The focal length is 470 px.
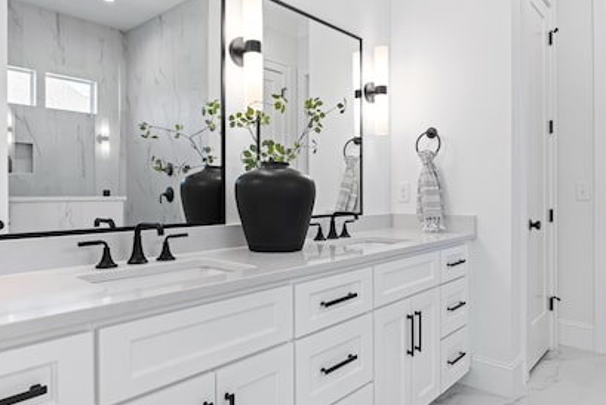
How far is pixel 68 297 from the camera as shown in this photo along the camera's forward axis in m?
1.01

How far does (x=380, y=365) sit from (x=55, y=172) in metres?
1.29

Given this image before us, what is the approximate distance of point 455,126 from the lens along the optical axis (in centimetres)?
254

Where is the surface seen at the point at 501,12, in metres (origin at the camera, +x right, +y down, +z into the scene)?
(1.02, -0.97, 2.36)

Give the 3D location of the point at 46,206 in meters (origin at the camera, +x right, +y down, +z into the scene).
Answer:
(-0.76, 0.01, 1.40)

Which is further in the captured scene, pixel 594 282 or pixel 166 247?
pixel 594 282

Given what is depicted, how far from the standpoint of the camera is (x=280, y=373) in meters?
1.32

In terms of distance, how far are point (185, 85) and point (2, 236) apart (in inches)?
31.6

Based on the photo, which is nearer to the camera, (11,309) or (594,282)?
(11,309)

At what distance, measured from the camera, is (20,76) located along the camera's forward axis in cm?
135

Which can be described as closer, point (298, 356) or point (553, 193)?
point (298, 356)

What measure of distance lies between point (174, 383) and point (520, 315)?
2008 millimetres

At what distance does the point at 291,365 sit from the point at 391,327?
570 mm

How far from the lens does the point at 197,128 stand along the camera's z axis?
1786 mm

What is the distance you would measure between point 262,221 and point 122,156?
0.53 meters

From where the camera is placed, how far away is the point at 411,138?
2.72m

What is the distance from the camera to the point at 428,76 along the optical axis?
8.63ft

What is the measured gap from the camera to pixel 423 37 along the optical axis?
266 centimetres

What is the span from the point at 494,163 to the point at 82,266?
196 cm

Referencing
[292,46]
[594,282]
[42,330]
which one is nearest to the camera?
[42,330]

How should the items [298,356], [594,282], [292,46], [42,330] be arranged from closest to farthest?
[42,330] < [298,356] < [292,46] < [594,282]

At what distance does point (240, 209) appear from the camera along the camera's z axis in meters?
1.74

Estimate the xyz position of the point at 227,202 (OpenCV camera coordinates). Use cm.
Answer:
(-30, 0, 188)
